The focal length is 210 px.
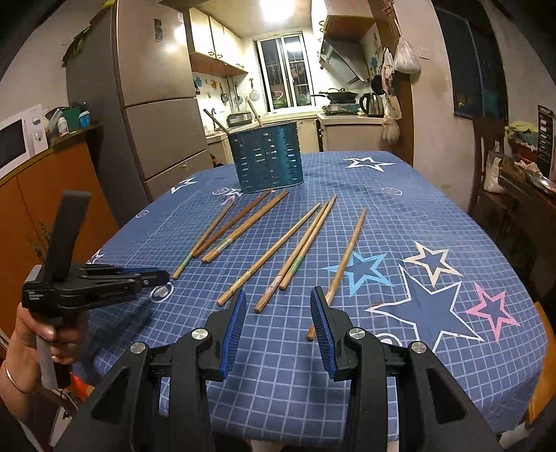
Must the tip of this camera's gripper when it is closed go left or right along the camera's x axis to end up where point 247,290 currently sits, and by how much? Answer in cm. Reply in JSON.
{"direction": "left", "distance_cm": 3.3}

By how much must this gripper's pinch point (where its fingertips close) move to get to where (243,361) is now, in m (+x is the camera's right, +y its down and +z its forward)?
(-0.029, 0.065, 0.022)

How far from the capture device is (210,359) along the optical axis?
6.6cm

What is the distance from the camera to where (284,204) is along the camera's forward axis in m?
0.384

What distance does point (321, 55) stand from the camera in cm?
192.8

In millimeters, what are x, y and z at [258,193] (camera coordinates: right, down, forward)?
(-40, -94, 455)

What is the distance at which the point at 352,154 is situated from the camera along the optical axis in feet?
2.094

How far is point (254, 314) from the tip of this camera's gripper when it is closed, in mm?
77

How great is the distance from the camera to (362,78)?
1.520 m

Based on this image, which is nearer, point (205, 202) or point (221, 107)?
point (205, 202)

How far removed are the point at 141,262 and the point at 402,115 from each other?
59.42 inches

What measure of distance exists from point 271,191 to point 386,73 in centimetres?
125.7

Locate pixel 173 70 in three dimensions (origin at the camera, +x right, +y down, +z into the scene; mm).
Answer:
(-554, -892, 778)

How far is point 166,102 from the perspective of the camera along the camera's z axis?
0.797 meters

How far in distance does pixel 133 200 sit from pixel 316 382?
1047 millimetres

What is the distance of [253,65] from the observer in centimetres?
253.4

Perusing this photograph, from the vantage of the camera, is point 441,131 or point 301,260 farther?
point 441,131

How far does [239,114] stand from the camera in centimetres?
268.7

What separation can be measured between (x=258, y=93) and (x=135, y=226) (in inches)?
128.18

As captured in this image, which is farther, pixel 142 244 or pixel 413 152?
pixel 413 152

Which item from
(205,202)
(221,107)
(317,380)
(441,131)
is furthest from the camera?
(221,107)

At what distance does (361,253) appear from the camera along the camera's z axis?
23.7 centimetres

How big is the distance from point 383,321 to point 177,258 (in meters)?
0.282

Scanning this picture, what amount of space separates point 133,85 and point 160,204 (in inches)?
24.51

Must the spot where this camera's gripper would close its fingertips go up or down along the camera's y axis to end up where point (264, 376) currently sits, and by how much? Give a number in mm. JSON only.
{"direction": "down", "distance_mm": 70}

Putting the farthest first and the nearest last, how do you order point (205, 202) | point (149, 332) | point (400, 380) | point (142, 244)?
point (205, 202)
point (142, 244)
point (149, 332)
point (400, 380)

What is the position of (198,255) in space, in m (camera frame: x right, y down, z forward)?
(-0.112, 0.027, 0.293)
